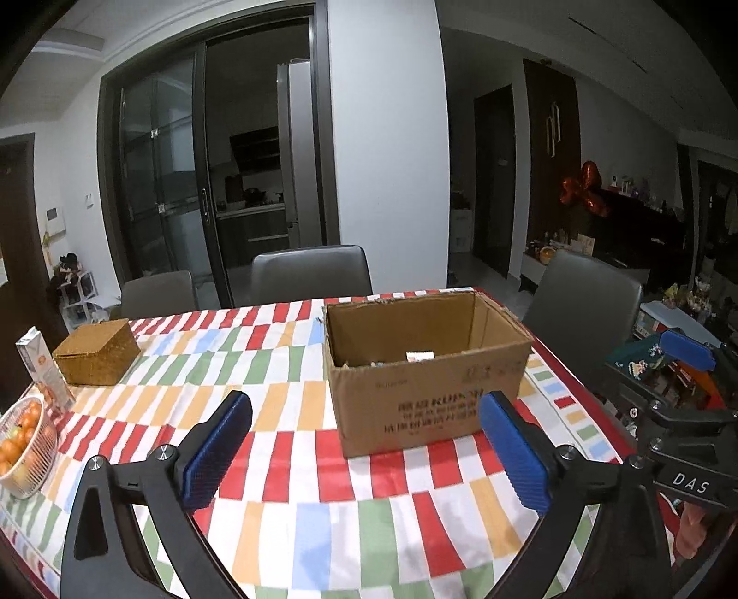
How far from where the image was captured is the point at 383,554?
0.211 meters

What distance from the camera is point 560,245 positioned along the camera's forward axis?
205.9 centimetres

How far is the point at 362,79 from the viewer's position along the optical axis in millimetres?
1045

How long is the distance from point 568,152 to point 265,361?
9.577ft

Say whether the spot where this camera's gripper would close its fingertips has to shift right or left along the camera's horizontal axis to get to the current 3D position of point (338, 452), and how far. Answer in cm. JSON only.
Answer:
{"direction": "left", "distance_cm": 3.5}

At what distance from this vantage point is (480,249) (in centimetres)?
333.2

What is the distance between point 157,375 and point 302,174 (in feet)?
4.296

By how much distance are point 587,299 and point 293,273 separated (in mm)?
902

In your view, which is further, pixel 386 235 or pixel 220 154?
pixel 220 154

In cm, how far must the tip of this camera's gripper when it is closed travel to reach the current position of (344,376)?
13.3

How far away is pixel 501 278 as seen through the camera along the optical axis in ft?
9.179

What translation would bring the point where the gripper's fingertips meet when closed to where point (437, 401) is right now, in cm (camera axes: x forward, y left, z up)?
(16.4, -7.9, -6.2)

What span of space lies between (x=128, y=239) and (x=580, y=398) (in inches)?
90.81

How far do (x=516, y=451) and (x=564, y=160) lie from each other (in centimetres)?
291.1

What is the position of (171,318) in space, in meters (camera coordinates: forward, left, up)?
(0.712, 0.584, -0.015)

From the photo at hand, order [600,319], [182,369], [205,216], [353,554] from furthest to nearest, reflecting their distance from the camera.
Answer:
[205,216] > [600,319] > [182,369] > [353,554]

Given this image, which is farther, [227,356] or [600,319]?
[600,319]

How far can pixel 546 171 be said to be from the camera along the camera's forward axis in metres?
1.934

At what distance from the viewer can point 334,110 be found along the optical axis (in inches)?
44.02

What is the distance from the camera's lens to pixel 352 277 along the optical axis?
856 mm

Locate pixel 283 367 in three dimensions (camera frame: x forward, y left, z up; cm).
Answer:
(50.4, 15.2, -10.1)

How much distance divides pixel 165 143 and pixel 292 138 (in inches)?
31.82

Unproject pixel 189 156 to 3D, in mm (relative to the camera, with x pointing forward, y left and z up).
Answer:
(1222, 1019, 907)

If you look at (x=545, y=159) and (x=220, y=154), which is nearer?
(x=545, y=159)

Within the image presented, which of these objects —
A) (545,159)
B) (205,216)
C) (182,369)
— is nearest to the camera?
(182,369)

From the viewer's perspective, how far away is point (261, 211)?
10.120ft

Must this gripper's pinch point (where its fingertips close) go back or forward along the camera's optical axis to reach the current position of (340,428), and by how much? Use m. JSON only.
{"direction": "forward", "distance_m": 0.165}
